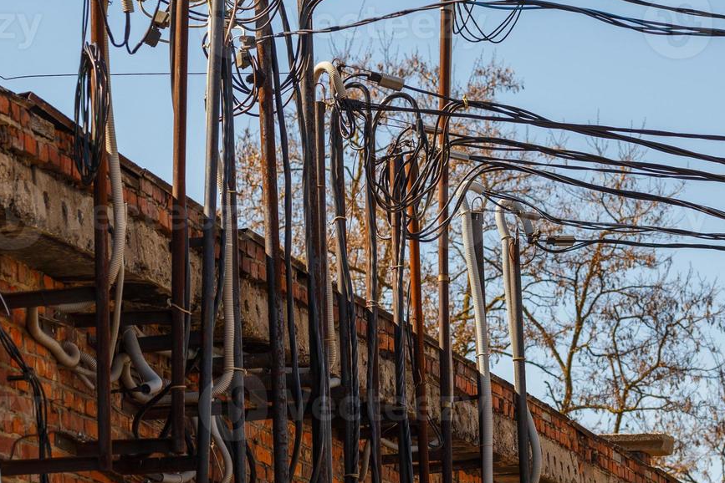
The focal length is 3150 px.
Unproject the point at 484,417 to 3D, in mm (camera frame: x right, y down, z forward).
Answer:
(639, 922, 16519)

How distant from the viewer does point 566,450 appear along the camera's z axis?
2011 cm

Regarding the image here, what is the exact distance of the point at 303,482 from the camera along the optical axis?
1533 centimetres

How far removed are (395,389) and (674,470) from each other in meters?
26.8

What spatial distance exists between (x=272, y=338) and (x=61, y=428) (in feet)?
4.55

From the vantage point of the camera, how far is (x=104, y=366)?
1089 centimetres

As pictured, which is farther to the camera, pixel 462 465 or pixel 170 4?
pixel 462 465

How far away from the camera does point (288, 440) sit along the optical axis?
14.7 meters

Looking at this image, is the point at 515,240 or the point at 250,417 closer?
the point at 250,417

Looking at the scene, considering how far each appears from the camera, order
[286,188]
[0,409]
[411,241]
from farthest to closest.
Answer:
[411,241] > [286,188] > [0,409]

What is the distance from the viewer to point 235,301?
485 inches

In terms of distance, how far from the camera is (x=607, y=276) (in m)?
41.6

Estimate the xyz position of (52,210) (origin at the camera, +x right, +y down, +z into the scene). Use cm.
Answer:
(-112, -11, 1139)

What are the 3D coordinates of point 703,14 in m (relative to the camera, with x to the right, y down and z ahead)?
(1.46, -0.97, 13.57)

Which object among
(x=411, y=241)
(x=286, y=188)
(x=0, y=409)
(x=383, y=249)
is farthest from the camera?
(x=383, y=249)

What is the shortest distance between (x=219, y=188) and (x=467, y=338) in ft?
81.1

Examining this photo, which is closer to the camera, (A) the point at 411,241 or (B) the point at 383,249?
(A) the point at 411,241

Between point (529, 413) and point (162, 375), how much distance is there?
5.37 meters

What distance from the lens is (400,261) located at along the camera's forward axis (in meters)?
15.4

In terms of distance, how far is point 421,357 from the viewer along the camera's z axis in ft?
52.8

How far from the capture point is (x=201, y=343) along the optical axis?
38.4 feet

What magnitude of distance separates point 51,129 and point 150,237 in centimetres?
100

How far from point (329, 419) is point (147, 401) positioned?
1091 millimetres
